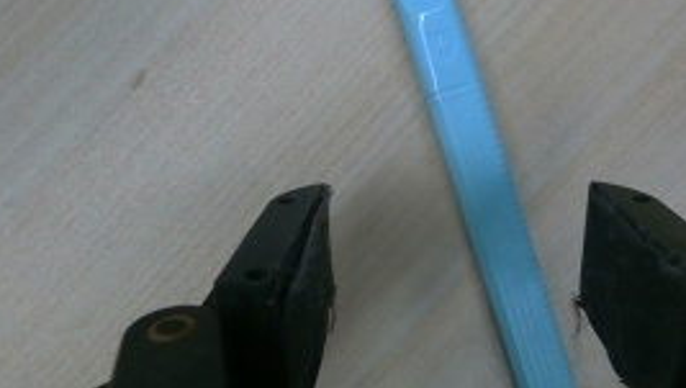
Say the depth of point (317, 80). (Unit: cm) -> 12.4 centimeters.
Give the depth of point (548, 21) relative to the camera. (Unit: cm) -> 12.0 centimeters.
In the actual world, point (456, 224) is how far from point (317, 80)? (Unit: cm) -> 4.5 centimeters.
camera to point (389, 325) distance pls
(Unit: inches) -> 5.0 inches.
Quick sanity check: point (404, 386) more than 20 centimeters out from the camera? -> No.
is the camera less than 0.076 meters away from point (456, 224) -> No.
